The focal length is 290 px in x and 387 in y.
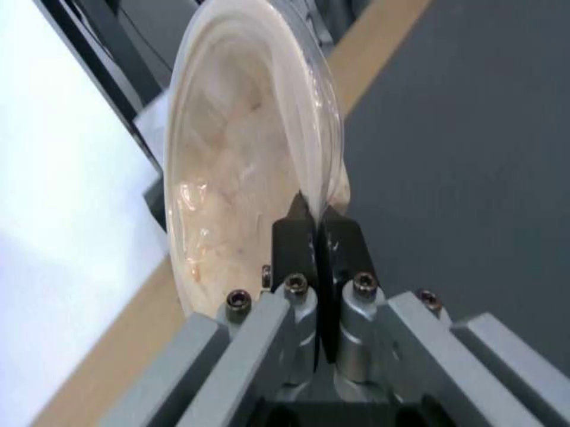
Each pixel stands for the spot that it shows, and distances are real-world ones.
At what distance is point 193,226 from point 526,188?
230 mm

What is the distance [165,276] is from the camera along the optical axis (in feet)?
1.599

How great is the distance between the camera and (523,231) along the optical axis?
175mm

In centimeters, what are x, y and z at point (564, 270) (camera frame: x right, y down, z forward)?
(14.8, 2.3, 15.1)

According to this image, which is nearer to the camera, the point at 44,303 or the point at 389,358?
the point at 389,358

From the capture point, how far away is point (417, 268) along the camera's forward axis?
20.4cm

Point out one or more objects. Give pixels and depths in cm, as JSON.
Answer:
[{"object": "bowl", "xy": [238, 166], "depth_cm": 20.2}]

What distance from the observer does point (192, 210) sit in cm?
21.5

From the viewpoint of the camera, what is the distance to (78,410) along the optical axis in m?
0.392

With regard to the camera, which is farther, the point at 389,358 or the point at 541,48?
the point at 541,48

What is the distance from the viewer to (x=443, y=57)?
352 millimetres

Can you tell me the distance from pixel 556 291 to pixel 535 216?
0.141 ft

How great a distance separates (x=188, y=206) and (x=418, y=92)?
11.08 inches

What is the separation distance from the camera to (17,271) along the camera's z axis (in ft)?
1.441

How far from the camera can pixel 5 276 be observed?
0.432 m

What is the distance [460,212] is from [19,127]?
0.574 meters

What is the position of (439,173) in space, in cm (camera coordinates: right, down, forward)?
(13.2, -2.6, 24.5)

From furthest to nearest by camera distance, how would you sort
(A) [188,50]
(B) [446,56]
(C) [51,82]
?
(C) [51,82] > (B) [446,56] > (A) [188,50]
